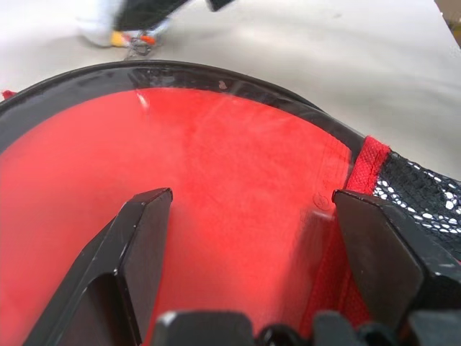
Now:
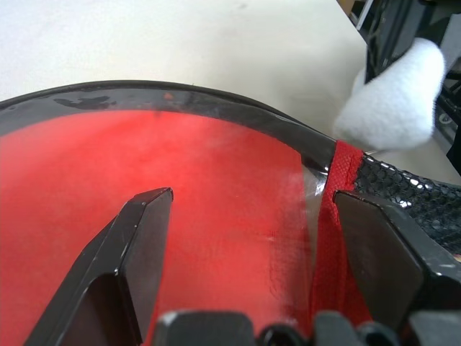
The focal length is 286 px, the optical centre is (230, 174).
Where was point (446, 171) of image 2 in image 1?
out of view
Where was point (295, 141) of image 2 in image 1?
[332, 134]
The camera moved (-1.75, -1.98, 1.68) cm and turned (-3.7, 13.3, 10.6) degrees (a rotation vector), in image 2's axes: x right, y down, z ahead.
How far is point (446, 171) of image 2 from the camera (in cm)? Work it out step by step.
In image 1: out of view, so can't triangulate
Estimated depth ≈ 16.0 cm
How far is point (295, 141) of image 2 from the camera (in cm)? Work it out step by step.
In image 1: (332, 134)
Lens distortion: small
With the camera's turn undone = (332, 134) rotated by (3.7, -13.3, -10.6) degrees = (253, 106)
Shift in x = 253 - 295 = -42 px
Pixels from centre = 253 - 230 = 23 px
Depth = (focal length * move right - pixels from centre * move ahead) / shift = (286 * (-1.75) - 23 * 1.68) / (-42) = (-500.5 - 38.64) / (-42) = -539.14 / (-42) = 12.8 cm
